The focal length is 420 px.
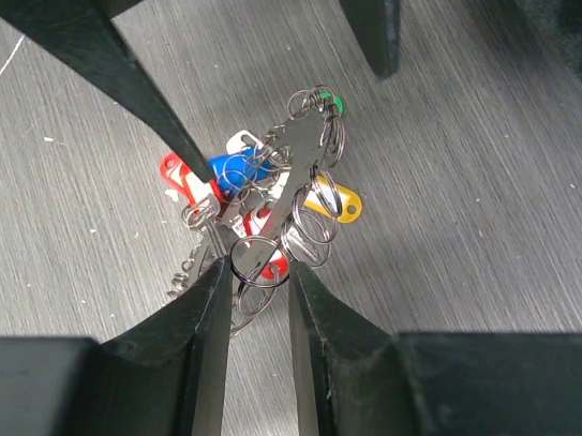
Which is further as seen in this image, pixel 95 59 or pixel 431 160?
pixel 431 160

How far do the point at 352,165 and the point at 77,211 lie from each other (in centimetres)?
19.6

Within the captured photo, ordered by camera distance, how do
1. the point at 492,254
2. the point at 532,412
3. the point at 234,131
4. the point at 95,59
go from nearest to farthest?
1. the point at 532,412
2. the point at 95,59
3. the point at 492,254
4. the point at 234,131

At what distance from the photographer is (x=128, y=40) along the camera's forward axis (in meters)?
0.307

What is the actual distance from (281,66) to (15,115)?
204mm

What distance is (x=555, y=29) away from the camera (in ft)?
0.615

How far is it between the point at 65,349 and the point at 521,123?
1.008 feet

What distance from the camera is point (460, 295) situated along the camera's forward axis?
0.269 metres

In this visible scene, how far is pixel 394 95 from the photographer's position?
28.8 centimetres

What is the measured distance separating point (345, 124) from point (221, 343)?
208mm

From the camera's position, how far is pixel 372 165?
283mm

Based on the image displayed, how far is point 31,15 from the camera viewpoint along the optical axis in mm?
103

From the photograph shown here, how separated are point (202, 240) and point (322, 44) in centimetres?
16.0

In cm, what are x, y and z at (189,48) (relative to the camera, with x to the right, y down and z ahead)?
(-7.4, -12.4, 30.2)

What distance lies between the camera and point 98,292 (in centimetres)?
28.4

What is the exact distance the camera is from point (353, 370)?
0.146 ft

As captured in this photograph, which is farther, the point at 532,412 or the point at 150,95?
the point at 150,95

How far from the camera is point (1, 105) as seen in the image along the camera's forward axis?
12.08 inches

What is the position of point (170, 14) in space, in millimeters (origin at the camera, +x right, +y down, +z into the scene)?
(-89, -152, 307)

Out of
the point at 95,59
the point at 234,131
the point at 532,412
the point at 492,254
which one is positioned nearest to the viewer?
the point at 532,412

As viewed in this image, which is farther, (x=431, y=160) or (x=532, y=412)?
(x=431, y=160)

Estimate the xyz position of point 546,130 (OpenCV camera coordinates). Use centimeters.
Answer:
(16.4, -5.7, 27.9)

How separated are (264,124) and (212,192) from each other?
0.065m
